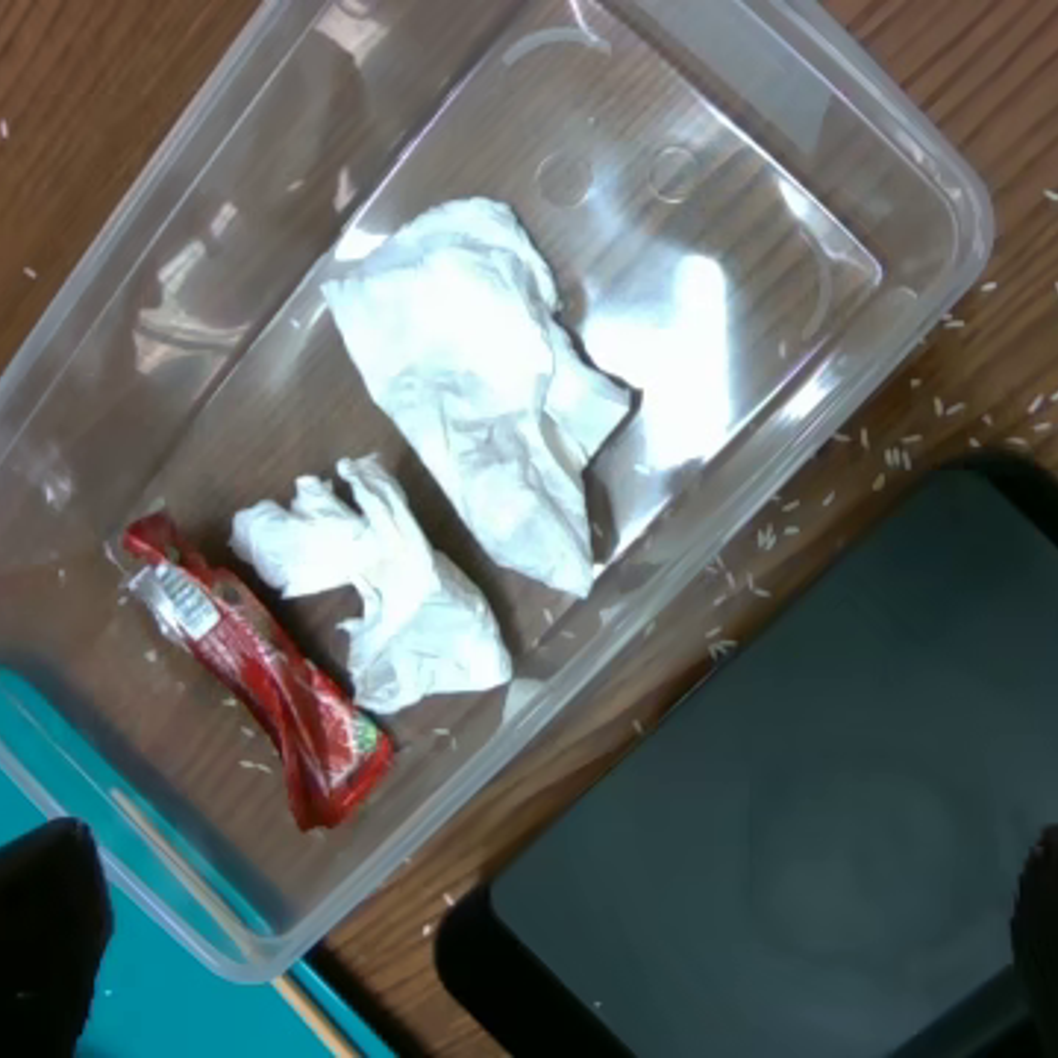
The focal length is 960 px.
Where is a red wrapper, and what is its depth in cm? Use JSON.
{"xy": [216, 618], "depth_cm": 36.6}
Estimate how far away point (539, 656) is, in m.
0.362
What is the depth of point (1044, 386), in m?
0.314
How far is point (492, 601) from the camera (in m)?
0.359
